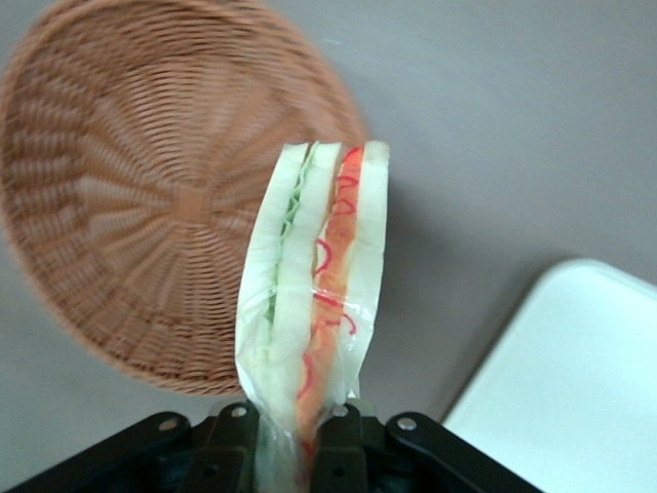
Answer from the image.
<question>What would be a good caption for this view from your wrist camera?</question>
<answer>A gripper holds a wrapped sandwich above a grey surface with a wicker basket and a pale, round-cornered object.</answer>
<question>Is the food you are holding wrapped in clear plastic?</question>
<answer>Yes, it is in a clear plastic wrapper.</answer>
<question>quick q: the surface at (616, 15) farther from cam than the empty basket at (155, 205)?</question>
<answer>no</answer>
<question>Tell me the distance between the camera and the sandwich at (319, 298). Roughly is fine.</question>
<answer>13 centimetres</answer>
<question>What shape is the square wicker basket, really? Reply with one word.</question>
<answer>Round</answer>
